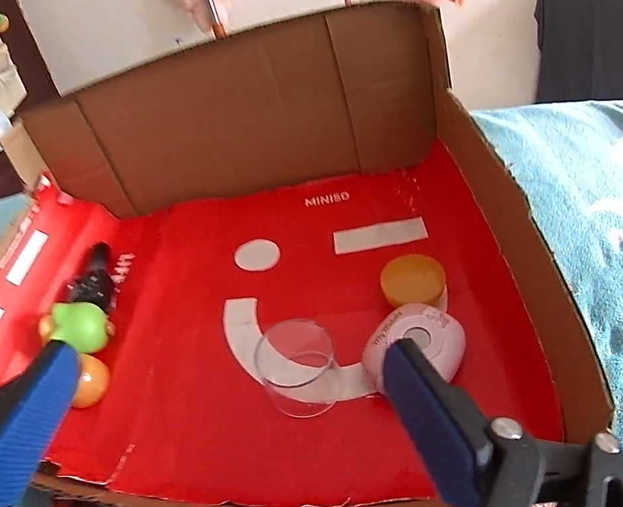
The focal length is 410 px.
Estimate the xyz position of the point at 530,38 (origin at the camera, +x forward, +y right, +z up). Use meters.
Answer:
(1.186, 0.841, 0.740)

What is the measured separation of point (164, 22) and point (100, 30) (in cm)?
24.1

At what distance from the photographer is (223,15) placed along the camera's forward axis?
106.4 cm

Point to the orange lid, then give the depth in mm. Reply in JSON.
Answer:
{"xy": [412, 280], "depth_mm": 224}

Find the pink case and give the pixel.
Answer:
(420, 340)

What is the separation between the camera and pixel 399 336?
0.190m

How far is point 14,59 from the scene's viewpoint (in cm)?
98.6

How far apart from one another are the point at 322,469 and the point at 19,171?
33.0 cm

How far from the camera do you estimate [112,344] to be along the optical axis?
0.801 feet

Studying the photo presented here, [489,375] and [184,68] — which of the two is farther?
[184,68]

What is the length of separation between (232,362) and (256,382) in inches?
0.82

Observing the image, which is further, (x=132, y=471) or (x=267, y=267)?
(x=267, y=267)

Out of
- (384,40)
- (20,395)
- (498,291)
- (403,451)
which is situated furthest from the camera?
(384,40)

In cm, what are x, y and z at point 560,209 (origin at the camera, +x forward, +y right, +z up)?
(26.5, 19.0, 2.9)

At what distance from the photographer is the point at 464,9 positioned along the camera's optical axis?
112.7 cm

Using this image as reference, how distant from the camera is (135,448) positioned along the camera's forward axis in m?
0.187

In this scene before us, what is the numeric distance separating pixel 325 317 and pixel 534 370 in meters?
0.124

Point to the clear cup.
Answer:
(297, 368)

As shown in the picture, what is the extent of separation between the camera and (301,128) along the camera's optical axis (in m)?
0.304

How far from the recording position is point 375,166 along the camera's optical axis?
326 mm
